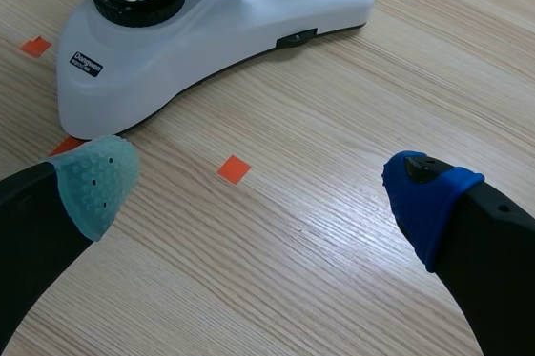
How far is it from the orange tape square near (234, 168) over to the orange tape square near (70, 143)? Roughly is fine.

I'd say 13 cm.

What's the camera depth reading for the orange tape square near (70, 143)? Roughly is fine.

That's 29 cm.

